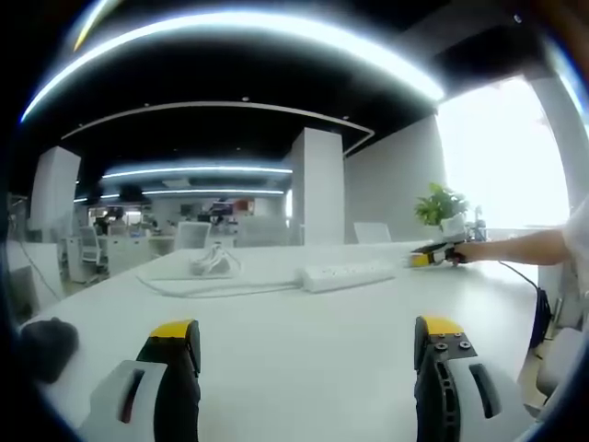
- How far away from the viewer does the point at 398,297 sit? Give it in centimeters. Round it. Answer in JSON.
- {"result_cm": 25}
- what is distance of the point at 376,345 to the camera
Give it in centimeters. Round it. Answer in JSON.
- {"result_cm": 15}
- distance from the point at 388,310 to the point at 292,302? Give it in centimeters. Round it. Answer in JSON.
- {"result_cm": 13}
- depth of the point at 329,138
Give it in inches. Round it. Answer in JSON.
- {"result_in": 121}
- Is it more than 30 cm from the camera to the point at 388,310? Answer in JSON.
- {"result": false}
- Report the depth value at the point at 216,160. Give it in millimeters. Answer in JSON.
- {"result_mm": 3998}
